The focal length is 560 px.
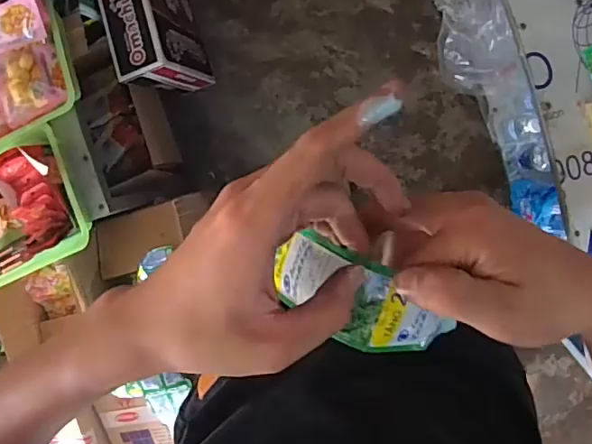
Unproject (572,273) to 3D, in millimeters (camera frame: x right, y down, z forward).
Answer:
(145, 25, 265)

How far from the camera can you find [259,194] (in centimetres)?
23.1

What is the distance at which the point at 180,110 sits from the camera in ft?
4.948

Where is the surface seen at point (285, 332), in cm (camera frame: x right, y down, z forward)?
(-0.5, 4.9, 24.4)

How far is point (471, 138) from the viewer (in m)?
1.429

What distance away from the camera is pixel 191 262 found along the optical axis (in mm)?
244

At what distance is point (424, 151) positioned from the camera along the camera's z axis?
4.736 feet

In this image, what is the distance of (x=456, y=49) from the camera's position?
1158 millimetres

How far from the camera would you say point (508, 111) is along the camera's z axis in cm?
124.2

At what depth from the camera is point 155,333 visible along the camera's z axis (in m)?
0.249

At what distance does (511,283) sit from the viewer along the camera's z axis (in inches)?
9.79
